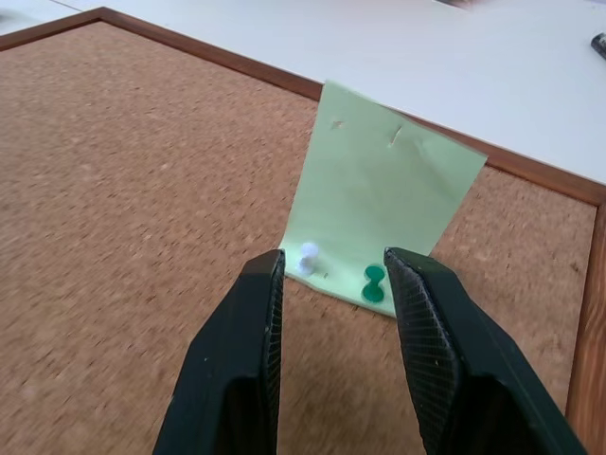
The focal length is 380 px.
depth of pixel (373, 419) -> 105 millimeters
How far does pixel (154, 96) sit from pixel (293, 128)? -> 87 millimeters
Give the depth of pixel (331, 213) relative to the camera. -> 135 millimeters
Are the camera and pixel (396, 178) separated by more than 200 millimeters? Yes or no? -> No
Which is at a greater distance from the camera, pixel (589, 384) or pixel (293, 128)? -> Pixel (293, 128)
Give the depth of pixel (154, 96) relative to the camera. -> 218 millimeters
